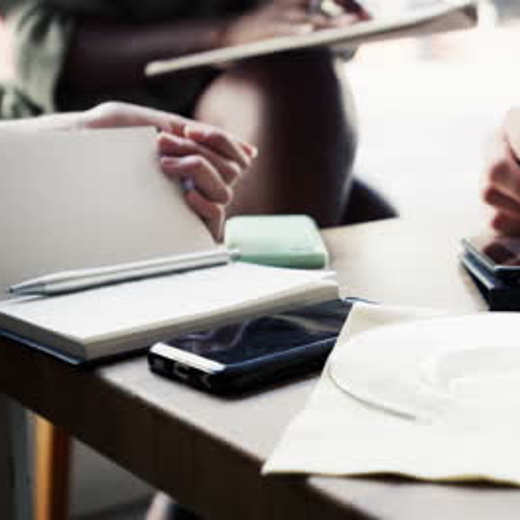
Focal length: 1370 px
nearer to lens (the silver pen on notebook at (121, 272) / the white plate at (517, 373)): white plate
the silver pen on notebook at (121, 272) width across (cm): 0.9
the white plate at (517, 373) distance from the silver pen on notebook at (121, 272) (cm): 26.3
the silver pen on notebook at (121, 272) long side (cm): 12.8
